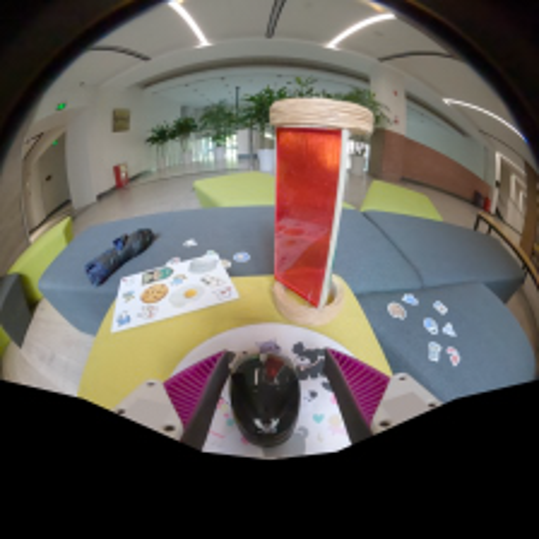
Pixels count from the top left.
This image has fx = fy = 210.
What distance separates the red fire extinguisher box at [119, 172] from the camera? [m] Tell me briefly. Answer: 3.572 m.
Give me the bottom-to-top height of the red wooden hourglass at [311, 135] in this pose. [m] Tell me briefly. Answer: I'd say 0.246 m.
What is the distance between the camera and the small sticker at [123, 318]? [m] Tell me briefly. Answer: 0.260 m.
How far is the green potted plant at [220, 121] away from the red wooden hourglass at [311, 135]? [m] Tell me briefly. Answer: Roughly 6.322 m in a straight line.
